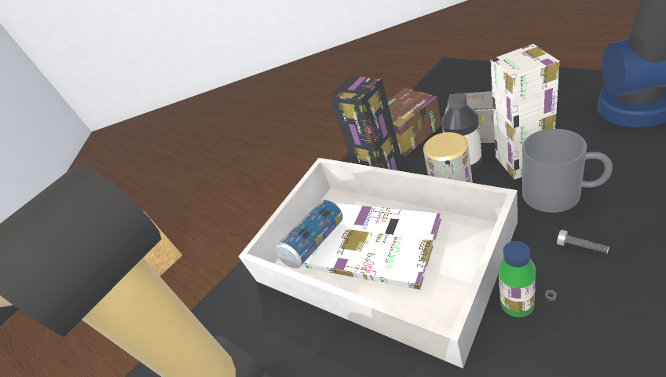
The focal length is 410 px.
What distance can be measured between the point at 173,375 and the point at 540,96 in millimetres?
620

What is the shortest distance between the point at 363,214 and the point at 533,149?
0.309 m

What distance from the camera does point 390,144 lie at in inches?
31.79

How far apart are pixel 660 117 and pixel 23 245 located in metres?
0.901

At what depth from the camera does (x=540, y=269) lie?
0.600 m

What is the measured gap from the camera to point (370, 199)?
0.808 metres

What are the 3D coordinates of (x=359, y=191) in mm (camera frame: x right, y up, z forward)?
(53, -6, 824)

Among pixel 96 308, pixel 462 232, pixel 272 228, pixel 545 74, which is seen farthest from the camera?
pixel 272 228

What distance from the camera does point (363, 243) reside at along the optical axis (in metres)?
0.714

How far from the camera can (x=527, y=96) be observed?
24.75 inches

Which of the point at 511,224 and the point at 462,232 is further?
the point at 462,232

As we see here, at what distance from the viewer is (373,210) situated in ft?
2.500

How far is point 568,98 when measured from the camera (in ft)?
2.795

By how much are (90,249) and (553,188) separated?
616 mm

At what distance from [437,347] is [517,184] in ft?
1.138

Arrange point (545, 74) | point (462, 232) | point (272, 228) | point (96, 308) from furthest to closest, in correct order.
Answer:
point (272, 228) → point (462, 232) → point (545, 74) → point (96, 308)

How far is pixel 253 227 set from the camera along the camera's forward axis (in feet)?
7.275

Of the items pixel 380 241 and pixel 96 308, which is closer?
pixel 96 308

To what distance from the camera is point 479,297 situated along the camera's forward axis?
21.26 inches

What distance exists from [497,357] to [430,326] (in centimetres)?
10.6

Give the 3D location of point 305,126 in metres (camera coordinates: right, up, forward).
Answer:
(-0.185, 0.426, 2.807)

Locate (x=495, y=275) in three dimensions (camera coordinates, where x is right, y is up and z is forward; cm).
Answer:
(23.6, -12.6, 59.8)
